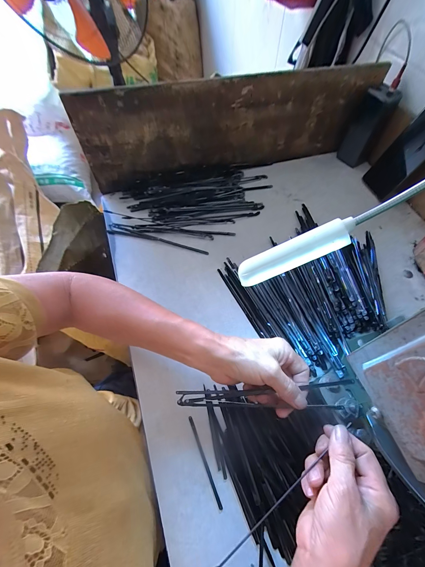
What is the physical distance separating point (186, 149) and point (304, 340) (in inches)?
16.02

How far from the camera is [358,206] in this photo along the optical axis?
0.482 metres

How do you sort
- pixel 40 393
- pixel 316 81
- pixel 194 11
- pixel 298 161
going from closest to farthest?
pixel 40 393
pixel 316 81
pixel 298 161
pixel 194 11

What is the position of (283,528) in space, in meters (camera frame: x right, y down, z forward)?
(0.075, 0.258, 0.231)

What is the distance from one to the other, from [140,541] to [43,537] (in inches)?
3.68

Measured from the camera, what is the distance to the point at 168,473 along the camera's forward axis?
0.261m

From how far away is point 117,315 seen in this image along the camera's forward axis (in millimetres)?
278

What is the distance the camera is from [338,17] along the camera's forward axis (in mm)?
539

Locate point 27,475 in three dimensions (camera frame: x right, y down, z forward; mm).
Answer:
(-122, 128, 156)

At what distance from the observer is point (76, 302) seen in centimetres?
28.0

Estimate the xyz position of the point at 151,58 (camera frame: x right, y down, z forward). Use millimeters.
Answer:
(-279, -1041, 1301)

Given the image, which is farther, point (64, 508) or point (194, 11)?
point (194, 11)

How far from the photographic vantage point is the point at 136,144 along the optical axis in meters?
0.475

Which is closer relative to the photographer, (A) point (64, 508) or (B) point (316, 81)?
(A) point (64, 508)

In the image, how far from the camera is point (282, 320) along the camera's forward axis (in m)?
0.355

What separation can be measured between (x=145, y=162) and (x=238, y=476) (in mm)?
522

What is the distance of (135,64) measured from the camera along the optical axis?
4.219ft

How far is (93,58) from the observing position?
0.916 meters

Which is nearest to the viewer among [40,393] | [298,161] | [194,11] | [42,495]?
[42,495]

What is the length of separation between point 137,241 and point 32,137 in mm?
1559

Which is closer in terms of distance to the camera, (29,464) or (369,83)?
(29,464)

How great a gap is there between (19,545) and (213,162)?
568 mm

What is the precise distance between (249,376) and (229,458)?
0.121 metres
